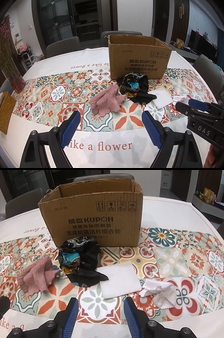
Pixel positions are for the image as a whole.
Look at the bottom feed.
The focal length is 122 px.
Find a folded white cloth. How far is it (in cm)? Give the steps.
Pixel: (119, 280)
Opposite edges: (100, 284), (137, 275)
Size in pixels = sqrt((137 - 100)**2 + (284 - 275)**2) = 38 px
Physical size ~ 8.1 cm
Distance = focal length * physical size / size in pixels = 122 * 8.1 / 38 = 26.0 cm
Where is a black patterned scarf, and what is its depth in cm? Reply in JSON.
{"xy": [81, 261], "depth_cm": 27.8}
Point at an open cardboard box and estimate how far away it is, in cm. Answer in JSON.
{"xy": [95, 219], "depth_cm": 25.2}
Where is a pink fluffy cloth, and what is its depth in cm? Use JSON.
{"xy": [36, 275], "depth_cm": 24.3}
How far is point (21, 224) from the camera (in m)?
0.509
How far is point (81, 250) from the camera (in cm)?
27.0
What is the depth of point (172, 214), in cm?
40.9
